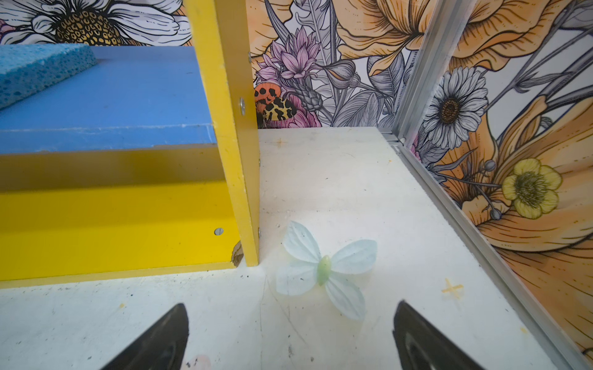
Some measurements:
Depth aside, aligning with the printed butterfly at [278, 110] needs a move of 2.0 centimeters to the left and 4.3 centimeters up.
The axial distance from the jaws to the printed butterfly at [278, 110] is 39.1 centimeters.
